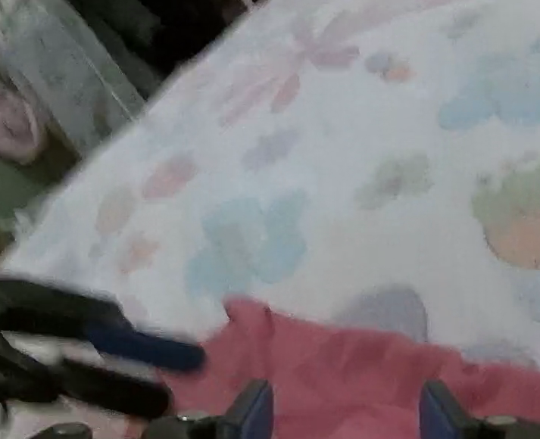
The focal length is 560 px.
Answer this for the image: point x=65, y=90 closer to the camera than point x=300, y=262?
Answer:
no
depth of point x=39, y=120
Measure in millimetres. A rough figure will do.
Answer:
2171
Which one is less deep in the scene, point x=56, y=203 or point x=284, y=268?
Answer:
point x=284, y=268
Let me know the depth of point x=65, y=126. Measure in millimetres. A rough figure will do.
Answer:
2182
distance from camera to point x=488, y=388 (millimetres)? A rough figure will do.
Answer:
240
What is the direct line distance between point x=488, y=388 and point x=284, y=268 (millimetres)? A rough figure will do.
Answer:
228
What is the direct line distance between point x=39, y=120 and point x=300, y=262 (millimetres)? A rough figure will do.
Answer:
2034
